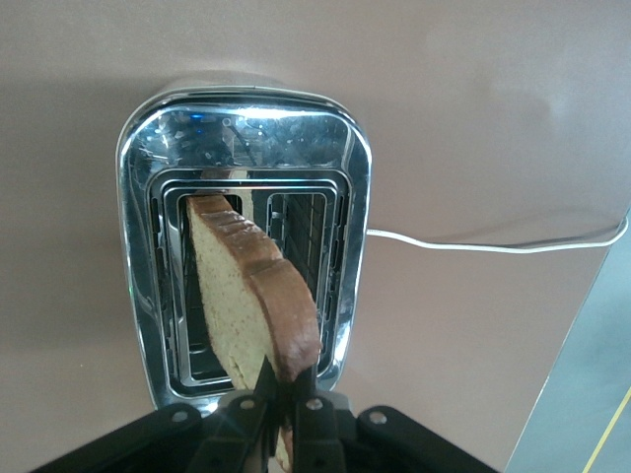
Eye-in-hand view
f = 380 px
I need to know which of the spot at (534, 83) and the spot at (333, 329) is farther from the camera. Reply in plain English. -> It's the spot at (534, 83).
what is the distance from camera to the spot at (16, 172) minus the distance to the spot at (265, 111)
Reply in plain English. -> Roughly 132 mm farther from the camera.
The spot at (463, 400) is how far from the camera? Reply in plain English. -> I'd estimate 674 mm.
How far are the spot at (265, 111) and the spot at (594, 153) from each other? Reply in plain English. -> Looks like 524 mm.
